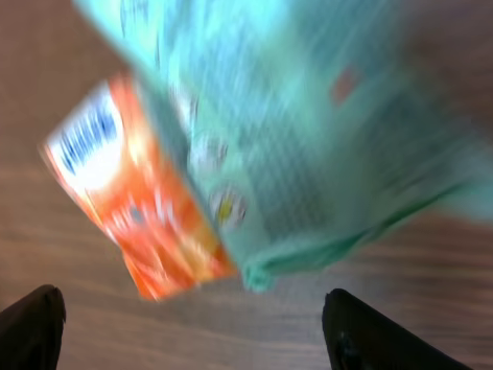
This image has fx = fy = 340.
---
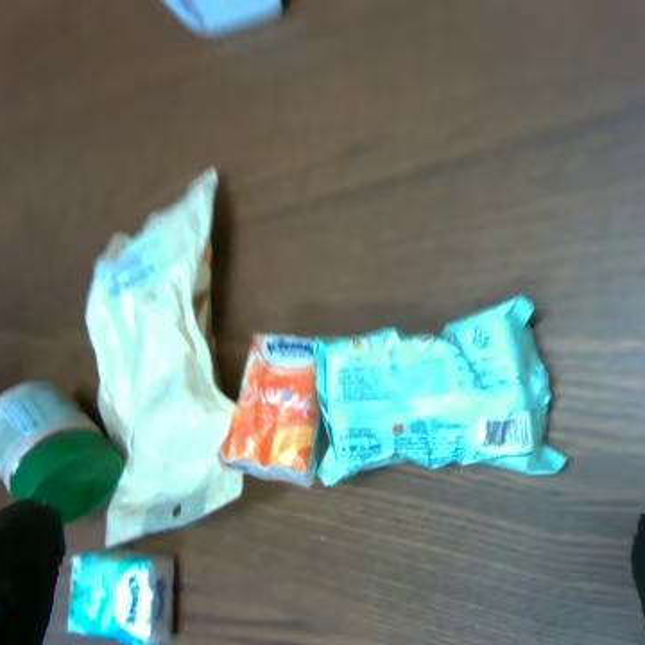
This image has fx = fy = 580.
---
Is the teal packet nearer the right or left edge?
right
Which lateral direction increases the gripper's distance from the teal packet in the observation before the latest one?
left
